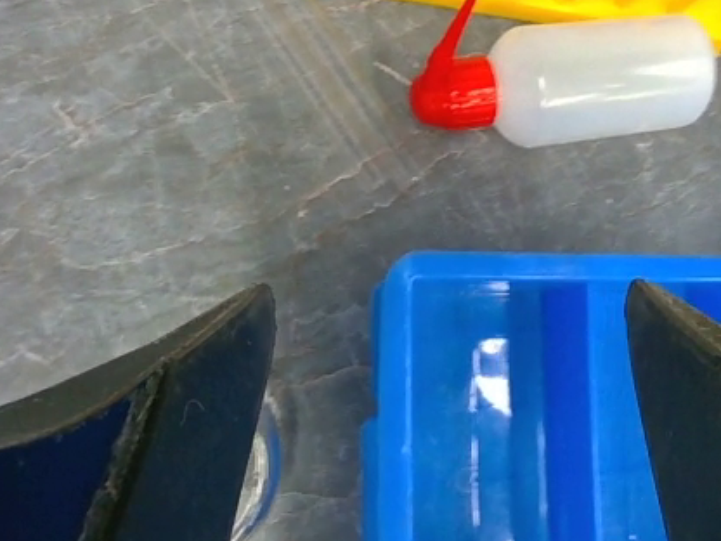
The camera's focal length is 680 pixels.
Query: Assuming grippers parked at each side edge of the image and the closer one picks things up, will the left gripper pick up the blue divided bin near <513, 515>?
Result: no
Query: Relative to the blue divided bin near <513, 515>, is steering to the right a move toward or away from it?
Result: toward
